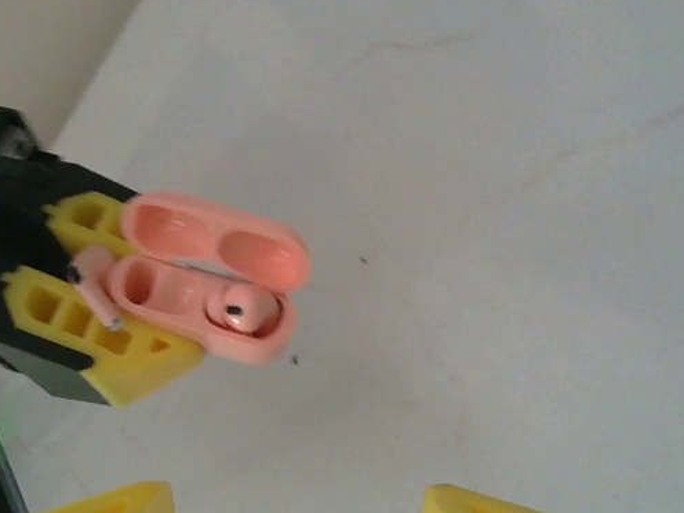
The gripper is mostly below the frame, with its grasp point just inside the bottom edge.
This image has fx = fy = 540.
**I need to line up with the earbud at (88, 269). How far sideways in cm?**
Close to 6.6 centimetres left.

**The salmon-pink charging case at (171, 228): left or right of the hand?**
Easy: left.

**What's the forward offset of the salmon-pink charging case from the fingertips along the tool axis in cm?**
Approx. 9.5 centimetres.

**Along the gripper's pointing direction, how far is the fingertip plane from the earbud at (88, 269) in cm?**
Roughly 9.0 centimetres ahead of the tips.

